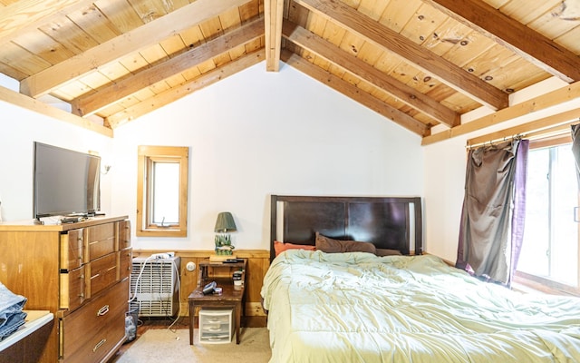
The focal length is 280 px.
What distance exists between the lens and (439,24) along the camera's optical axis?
80.0 inches

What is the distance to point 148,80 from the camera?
276 cm

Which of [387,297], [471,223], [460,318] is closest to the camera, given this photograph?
[460,318]

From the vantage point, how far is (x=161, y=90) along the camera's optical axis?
3.27 m

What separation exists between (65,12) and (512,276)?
3.49 metres

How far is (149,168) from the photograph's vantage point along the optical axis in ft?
11.5

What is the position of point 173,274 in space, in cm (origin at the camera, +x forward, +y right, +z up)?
(318, -130, -104)

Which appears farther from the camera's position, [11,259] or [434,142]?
[434,142]

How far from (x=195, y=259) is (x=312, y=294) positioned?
1.88 meters

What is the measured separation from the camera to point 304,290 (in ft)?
6.79

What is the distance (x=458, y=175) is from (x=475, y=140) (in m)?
0.43

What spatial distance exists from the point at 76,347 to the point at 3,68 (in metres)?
1.95

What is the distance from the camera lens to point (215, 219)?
136 inches

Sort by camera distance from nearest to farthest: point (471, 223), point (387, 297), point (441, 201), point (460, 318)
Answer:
point (460, 318)
point (387, 297)
point (471, 223)
point (441, 201)

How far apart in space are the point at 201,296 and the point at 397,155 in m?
2.80

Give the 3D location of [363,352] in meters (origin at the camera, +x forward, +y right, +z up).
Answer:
(1.29, 0.34, -0.78)

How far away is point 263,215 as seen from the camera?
3473 mm

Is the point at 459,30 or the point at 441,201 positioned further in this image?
the point at 441,201

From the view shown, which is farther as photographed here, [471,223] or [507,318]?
[471,223]

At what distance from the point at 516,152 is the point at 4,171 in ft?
12.2

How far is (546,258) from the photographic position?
2219 millimetres

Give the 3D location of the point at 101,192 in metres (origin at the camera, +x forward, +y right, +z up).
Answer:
(3.17, -2.11, -0.13)

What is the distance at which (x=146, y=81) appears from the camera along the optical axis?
109 inches
